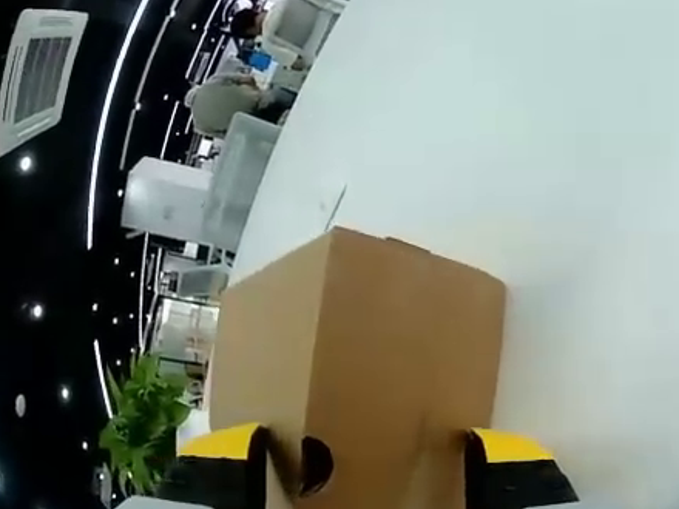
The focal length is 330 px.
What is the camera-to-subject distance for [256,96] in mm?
2383

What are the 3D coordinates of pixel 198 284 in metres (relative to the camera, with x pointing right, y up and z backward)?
(-1.180, -0.231, -2.530)

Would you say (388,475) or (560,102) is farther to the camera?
(560,102)

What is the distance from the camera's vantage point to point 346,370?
9.2 cm

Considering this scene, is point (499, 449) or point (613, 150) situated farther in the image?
point (613, 150)

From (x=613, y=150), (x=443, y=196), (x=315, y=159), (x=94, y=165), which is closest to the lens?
(x=613, y=150)

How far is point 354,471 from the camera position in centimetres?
8.5

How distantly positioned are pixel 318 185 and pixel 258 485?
392 mm

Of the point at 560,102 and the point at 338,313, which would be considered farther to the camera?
the point at 560,102

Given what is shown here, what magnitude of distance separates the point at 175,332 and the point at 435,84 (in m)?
6.666

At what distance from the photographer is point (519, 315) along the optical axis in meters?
0.131

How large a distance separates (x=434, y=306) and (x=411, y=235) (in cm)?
11.9

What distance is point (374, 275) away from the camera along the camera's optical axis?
102 millimetres

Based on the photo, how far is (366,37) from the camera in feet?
1.411

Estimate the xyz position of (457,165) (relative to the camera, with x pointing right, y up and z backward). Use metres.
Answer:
(0.075, 0.058, -0.195)

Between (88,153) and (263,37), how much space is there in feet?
10.812

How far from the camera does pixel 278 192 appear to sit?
0.664 meters

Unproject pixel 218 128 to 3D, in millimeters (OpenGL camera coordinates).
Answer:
(-963, 1021, -2340)

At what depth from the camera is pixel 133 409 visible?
1.857 ft

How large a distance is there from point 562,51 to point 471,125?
0.270 feet

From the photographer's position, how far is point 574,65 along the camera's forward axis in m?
0.118

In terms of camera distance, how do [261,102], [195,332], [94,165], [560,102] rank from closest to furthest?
[560,102] < [261,102] < [94,165] < [195,332]

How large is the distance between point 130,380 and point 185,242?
534.7 centimetres
